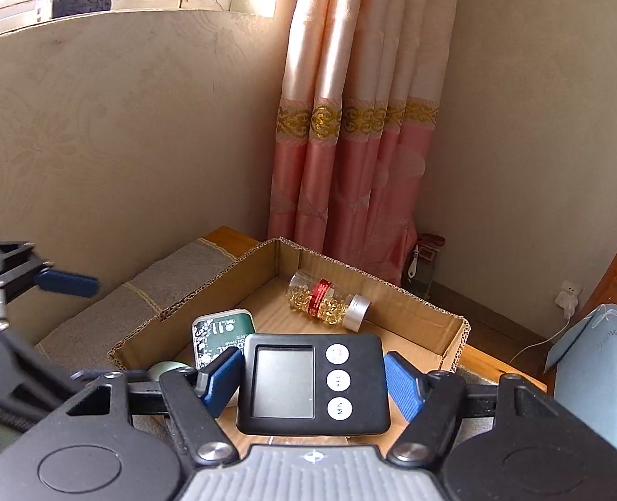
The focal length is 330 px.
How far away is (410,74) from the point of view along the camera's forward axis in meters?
0.618

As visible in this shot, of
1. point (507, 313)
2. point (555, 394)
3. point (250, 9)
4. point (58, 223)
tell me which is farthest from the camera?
point (507, 313)

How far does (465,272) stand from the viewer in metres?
1.164

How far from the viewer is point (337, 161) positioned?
606mm

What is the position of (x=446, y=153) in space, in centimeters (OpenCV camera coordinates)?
(46.2, -33.5, 102.3)

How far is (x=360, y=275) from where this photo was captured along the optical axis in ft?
1.207

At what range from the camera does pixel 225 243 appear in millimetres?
507

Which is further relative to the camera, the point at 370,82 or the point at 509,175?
the point at 509,175

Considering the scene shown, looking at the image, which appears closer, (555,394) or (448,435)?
(448,435)

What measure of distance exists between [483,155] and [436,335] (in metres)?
0.850

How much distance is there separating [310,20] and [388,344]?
462mm

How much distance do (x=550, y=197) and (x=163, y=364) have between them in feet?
3.721

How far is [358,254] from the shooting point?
0.786 meters

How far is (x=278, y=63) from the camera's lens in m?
0.525

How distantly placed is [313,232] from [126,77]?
1.370 feet

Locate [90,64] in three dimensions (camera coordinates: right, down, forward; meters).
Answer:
(-0.243, -0.216, 0.267)

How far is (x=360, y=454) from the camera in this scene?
54mm

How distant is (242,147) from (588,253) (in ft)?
3.682

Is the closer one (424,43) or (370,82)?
(370,82)

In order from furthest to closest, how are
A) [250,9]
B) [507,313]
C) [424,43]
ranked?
[507,313] → [424,43] → [250,9]

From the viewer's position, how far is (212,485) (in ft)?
0.145

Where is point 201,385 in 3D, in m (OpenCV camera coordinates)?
(-0.035, 0.043, 0.096)

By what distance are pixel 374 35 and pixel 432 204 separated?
776mm
